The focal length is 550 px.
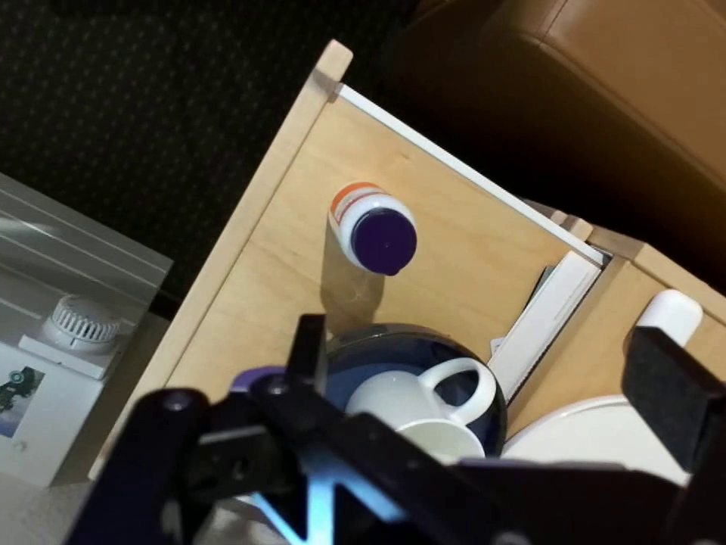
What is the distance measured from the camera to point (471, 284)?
18.57 inches

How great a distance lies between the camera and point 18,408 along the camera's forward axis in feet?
1.793

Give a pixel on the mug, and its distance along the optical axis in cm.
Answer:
[393, 397], 41.6 cm

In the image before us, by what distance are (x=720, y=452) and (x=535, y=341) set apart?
0.407 meters

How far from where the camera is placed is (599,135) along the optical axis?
0.531 metres

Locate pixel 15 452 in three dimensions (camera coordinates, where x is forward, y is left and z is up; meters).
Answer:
(0.560, 0.343, -0.178)

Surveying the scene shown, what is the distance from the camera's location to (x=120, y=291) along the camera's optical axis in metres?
0.778

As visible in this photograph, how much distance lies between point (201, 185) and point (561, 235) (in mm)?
820

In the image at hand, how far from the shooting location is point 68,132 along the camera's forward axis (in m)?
1.057

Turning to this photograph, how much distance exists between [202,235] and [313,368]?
106.6 centimetres

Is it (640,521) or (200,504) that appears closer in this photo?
(640,521)

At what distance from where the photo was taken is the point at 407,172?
0.438 m

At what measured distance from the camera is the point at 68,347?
0.552 metres

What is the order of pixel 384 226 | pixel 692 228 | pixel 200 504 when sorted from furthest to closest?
pixel 692 228, pixel 384 226, pixel 200 504

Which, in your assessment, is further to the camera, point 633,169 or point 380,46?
point 380,46

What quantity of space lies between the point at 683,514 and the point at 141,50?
115.3 cm

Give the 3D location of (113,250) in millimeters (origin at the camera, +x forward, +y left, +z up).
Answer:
(903, 398, 34)

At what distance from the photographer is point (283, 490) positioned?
116 mm
